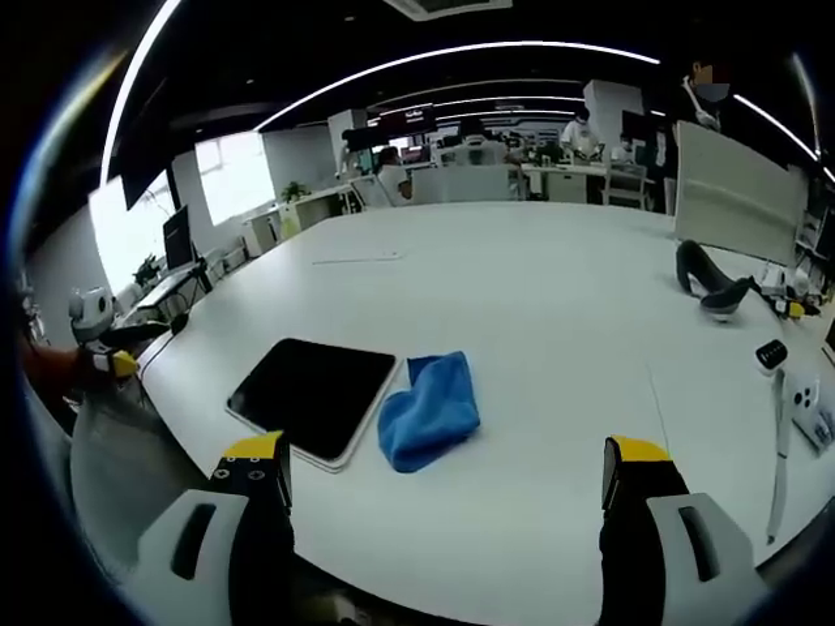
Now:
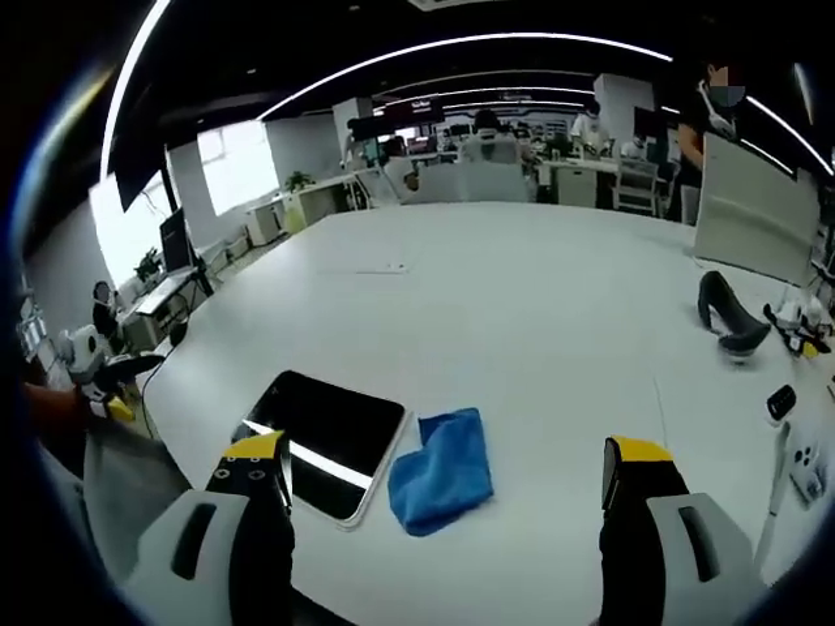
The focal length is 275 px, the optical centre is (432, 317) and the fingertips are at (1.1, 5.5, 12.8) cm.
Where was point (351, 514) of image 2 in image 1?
[340, 454]
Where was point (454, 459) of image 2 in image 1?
[441, 393]
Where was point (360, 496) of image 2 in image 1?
[349, 438]
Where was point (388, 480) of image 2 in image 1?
[377, 421]
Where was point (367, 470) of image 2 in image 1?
[356, 414]
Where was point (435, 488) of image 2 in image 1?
[422, 417]
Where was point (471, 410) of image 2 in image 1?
[458, 353]
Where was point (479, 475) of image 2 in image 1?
[466, 407]
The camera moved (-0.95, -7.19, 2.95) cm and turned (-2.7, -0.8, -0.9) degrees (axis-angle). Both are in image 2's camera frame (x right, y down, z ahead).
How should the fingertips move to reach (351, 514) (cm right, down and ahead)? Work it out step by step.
Match in image 1: (340, 454)
Lens distortion: too large to triangulate
Depth by eye ≈ 20.7 cm
Right of the camera ≈ -7.8 cm
Down from the camera ≈ 19.1 cm
From the fingertips = (right, down, depth) − fingertips = (-7.8, 19.1, 20.7) − (1.1, 5.5, 12.8) = (-8.9, 13.6, 7.9) cm
Between the fingers? no
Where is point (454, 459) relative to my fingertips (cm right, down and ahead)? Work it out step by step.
Match in image 1: (441, 393)
Lens distortion: too large to triangulate
Depth by eye ≈ 23.6 cm
Right of the camera ≈ 2.1 cm
Down from the camera ≈ 13.6 cm
From the fingertips = (right, down, depth) − fingertips = (2.1, 13.6, 23.6) − (1.1, 5.5, 12.8) = (1.0, 8.1, 10.8) cm
Between the fingers? no
